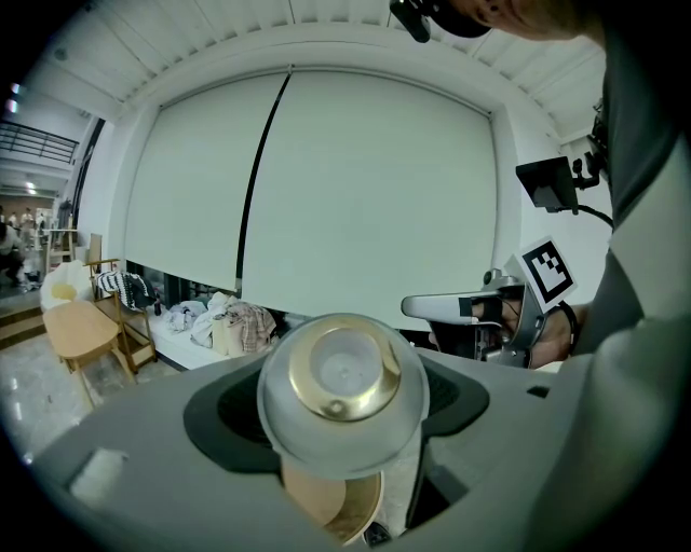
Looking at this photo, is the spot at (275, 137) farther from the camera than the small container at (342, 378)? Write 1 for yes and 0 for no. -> 1
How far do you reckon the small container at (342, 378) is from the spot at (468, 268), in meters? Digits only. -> 1.263
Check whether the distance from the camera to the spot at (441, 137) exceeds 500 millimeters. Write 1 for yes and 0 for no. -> 1
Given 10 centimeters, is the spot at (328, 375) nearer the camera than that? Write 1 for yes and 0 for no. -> 1
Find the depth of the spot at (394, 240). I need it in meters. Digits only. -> 0.964
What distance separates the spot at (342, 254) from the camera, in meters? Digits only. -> 0.973
